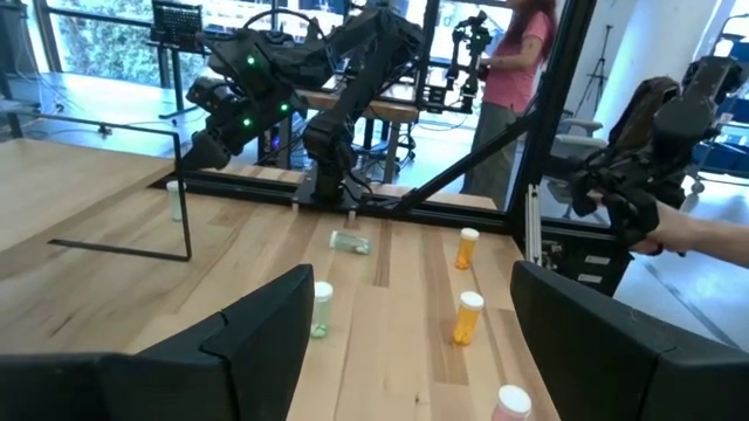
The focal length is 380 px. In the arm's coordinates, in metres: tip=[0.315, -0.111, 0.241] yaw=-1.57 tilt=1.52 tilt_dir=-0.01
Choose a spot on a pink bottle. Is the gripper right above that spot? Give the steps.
Pink bottle: pixel (513, 402)
Going straight down, the gripper lands: below the image
Gap right in the image ≈ 0.131 m
Gap up in the image ≈ 0.130 m
Image right, in the arm's axes = (cos(yaw), sin(yaw)) = (cos(-1.57), sin(-1.57)) = (0.001, -1.000)
Image up, in the arm's axes = (-sin(yaw), cos(yaw)) = (1.000, 0.001)
Move = gap right · image right + gap up · image up = 0.131 · (0.001, -1.000) + 0.130 · (1.000, 0.001) = (0.130, -0.131) m
New position = tip + move = (0.315, -0.111) + (0.130, -0.131) = (0.445, -0.242) m
Distance to move = √(0.130² + (-0.131)²) = 0.185 m
Lined up (within 0.02 m)? 0.185 ≥ 0.02, so no
